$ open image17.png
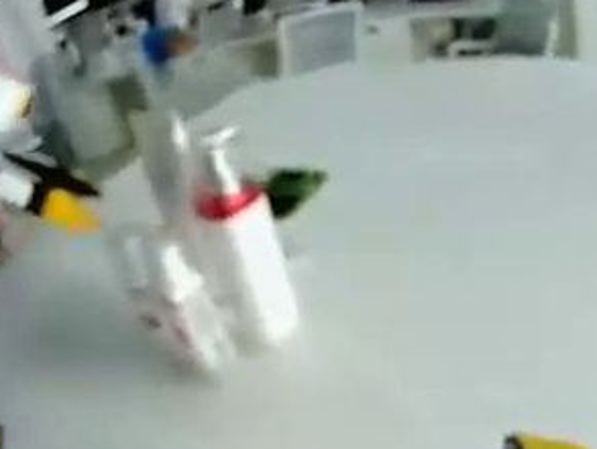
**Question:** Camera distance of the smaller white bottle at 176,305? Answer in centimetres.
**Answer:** Somewhere near 25.8 cm.

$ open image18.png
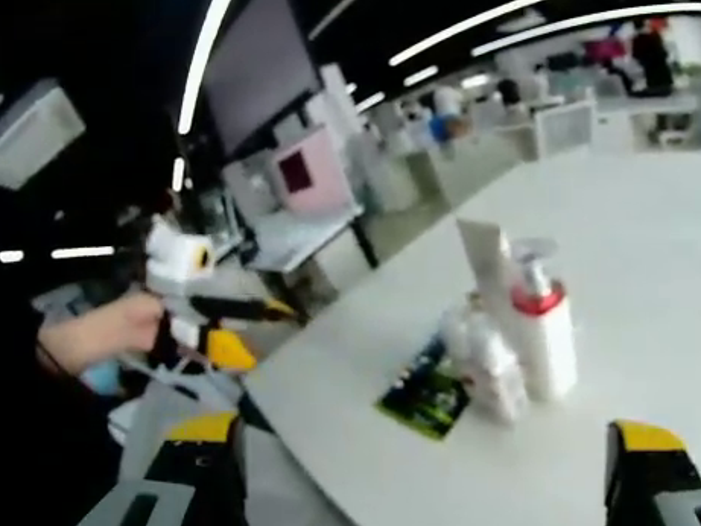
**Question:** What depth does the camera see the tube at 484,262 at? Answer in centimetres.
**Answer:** Approximately 25.6 cm.

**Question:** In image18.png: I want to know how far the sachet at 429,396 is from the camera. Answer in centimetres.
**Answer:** The sachet at 429,396 sits about 34.4 cm away.

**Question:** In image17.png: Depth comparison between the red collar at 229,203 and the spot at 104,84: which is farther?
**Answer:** the spot at 104,84

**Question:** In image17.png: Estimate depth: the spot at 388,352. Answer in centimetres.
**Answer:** 29.3 cm.

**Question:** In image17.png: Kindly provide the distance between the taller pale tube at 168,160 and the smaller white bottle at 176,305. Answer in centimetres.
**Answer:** ~9.6 cm

